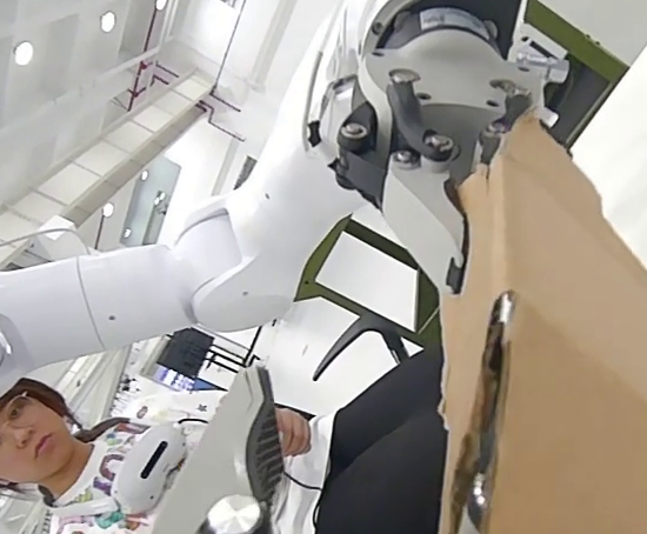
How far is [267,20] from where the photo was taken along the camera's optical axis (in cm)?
612.0

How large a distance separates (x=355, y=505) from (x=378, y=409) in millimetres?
157

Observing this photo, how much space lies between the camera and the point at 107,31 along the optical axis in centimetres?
632.9

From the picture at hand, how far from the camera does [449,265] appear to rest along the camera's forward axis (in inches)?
6.66

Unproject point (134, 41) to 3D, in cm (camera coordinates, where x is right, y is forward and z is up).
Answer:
(-203.8, 671.3, 242.0)

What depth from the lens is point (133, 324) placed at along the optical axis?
0.53m

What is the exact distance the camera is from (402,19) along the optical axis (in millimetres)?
265

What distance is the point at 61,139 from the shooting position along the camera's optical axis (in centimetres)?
625.7

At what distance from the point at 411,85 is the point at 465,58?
0.04 m

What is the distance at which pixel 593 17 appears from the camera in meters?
1.20

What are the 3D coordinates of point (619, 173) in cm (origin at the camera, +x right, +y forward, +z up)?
(25.0, 46.9, 8.4)

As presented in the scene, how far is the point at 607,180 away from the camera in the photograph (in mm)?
481

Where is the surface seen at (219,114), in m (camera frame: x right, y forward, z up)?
(-1.111, 6.448, 1.613)

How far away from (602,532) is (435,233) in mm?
117

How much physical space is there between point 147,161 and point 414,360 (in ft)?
19.32

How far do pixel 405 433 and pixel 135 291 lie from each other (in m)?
0.42

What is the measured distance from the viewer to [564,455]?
74 mm
